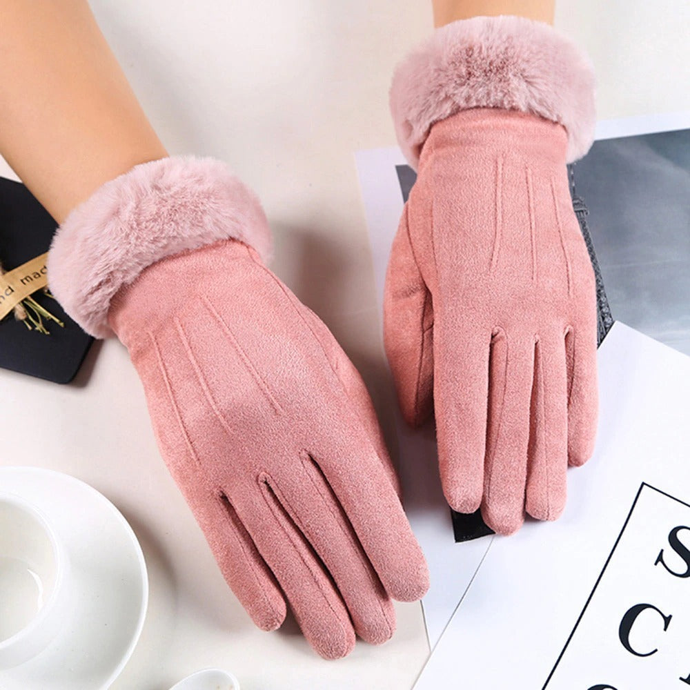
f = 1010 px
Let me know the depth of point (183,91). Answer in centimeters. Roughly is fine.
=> 57 centimeters
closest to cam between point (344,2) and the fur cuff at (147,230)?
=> the fur cuff at (147,230)
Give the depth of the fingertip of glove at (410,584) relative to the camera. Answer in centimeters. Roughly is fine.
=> 43 centimeters
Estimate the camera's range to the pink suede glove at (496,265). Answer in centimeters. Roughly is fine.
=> 45 centimeters
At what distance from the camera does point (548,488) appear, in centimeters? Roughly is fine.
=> 45 centimeters
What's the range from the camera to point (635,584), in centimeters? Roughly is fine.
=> 46 centimeters
